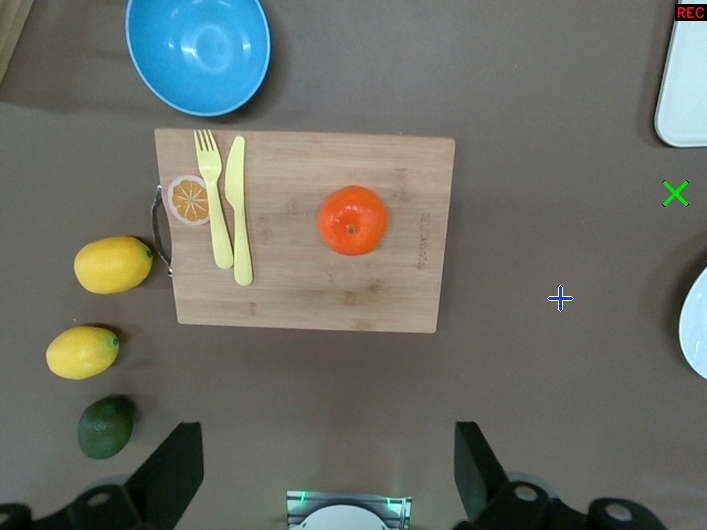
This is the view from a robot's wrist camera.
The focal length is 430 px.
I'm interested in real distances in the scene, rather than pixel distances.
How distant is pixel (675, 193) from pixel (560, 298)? Around 175 mm
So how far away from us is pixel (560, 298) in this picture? Around 540 mm
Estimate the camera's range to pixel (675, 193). Around 495 mm
